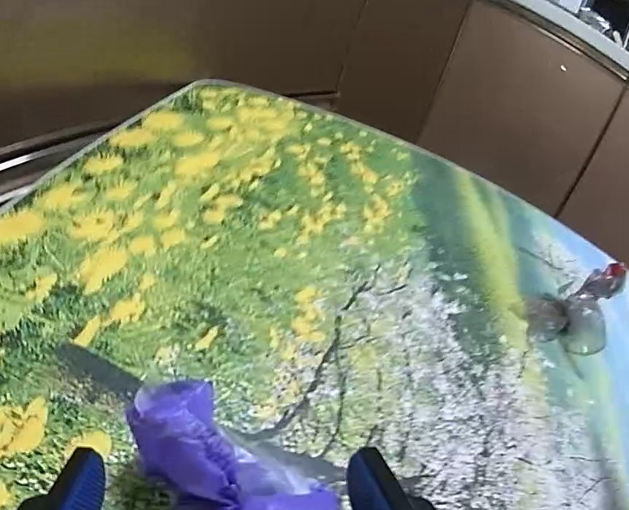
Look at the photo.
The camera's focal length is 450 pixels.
Depth check: is the point at (170,99) in front of the point at (10,58) from the camera's point of view?
no
At what distance from the camera does the point at (170,321) appear? In metres, please.
approx. 0.174 m
Distance from the point at (148,404) to the point at (170,99)? In metres, please.
approx. 0.335 m
how far between the point at (170,321) and the point at (460,391)
In metres, please.
approx. 0.136 m
Looking at this photo, what's the depth of the point at (148,404)? In metres, please.
approx. 0.105 m
Which is nearer in depth, the point at (460,391) or the point at (358,438)?
the point at (358,438)
